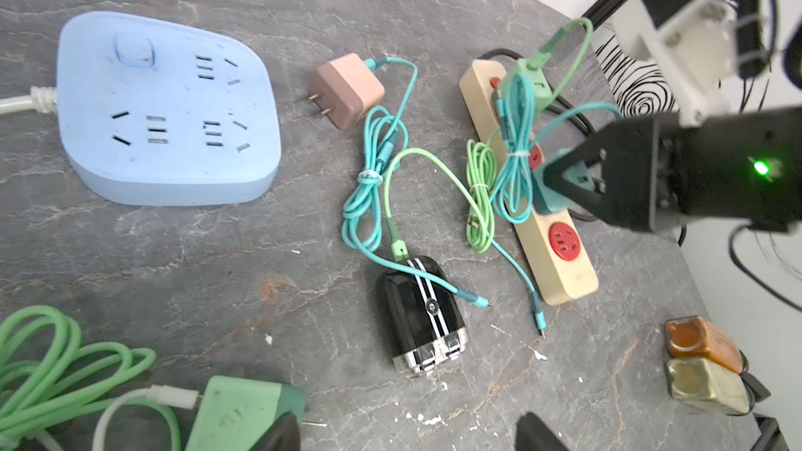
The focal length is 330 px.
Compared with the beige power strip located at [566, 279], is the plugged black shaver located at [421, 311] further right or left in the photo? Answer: left
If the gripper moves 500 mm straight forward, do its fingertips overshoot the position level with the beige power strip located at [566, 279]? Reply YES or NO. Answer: YES
